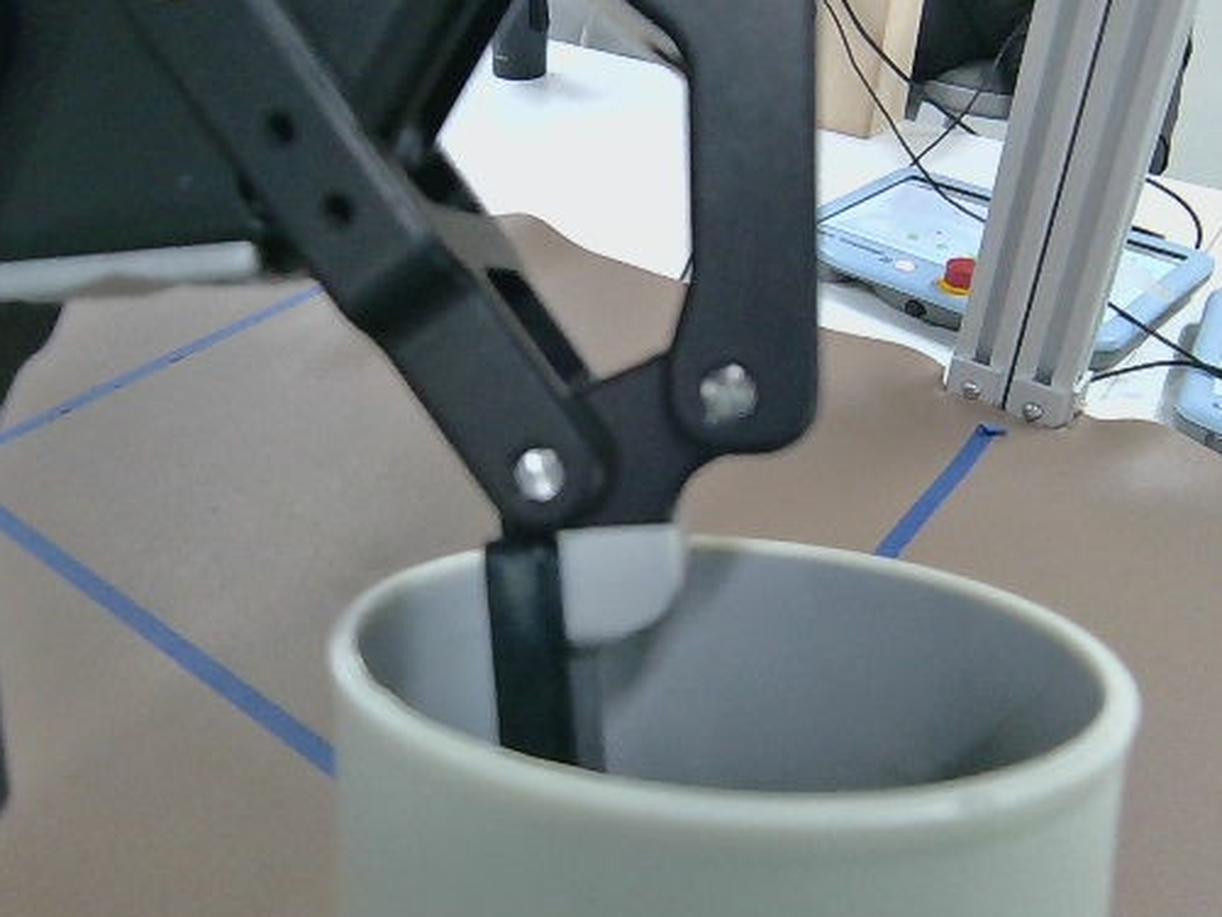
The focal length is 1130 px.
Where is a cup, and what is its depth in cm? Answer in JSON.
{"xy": [857, 801], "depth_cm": 9.6}
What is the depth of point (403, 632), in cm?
14.1
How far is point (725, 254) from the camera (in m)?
0.109
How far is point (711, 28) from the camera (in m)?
0.105
